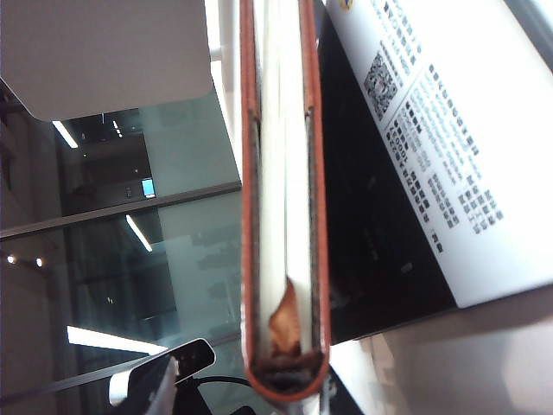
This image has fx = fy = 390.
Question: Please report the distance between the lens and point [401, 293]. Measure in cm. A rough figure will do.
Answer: 16 centimetres.

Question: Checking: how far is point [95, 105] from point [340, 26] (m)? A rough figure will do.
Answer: 0.67 metres.

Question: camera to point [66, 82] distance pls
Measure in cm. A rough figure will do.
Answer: 64 centimetres.

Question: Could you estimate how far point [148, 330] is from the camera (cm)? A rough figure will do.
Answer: 260 centimetres.

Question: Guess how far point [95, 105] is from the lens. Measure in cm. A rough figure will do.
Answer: 71 centimetres.

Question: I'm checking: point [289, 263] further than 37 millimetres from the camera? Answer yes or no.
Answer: Yes.

